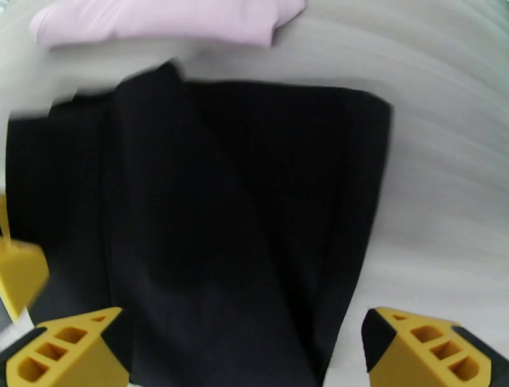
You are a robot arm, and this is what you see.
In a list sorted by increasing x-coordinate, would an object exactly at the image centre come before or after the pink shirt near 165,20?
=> After.
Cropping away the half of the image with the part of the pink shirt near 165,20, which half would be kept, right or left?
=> Right.
